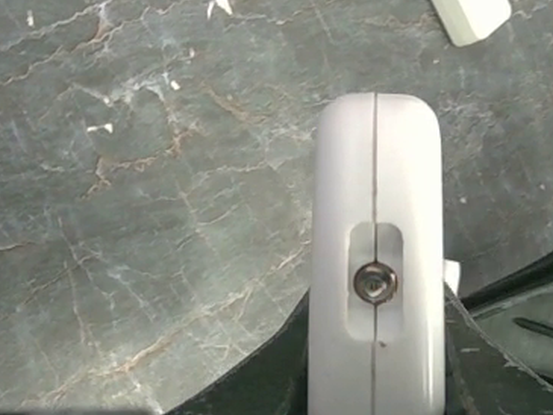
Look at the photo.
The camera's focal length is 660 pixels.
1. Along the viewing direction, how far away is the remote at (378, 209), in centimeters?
The remote at (378, 209) sits about 8.1 cm away.
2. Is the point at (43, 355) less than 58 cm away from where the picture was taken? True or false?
True.
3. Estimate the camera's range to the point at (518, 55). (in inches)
The depth is 14.8 in.
